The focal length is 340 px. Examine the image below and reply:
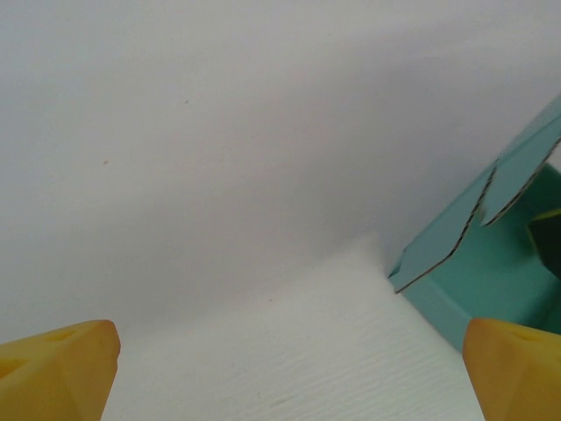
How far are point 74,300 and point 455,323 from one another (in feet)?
0.85

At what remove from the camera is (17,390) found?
6.1 cm

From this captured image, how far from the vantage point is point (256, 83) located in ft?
1.04

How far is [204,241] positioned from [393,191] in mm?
160

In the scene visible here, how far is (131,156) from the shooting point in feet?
0.90

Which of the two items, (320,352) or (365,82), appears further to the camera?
(365,82)

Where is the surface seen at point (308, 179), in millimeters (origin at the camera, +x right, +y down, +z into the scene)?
(26, -26, 284)

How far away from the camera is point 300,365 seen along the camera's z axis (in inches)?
8.94

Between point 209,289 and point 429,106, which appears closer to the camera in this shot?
point 209,289

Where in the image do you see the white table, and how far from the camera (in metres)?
(289,352), 0.230 metres

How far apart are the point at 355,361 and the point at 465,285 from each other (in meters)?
0.10

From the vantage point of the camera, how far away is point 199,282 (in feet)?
0.79

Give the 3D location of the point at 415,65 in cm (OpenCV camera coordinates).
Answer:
(14.3, -15.0, 35.2)

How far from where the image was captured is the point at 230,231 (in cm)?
25.9

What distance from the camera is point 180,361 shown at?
0.22 meters

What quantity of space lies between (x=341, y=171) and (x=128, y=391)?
22.1 centimetres

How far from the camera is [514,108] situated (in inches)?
13.54

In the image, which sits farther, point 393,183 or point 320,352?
point 393,183
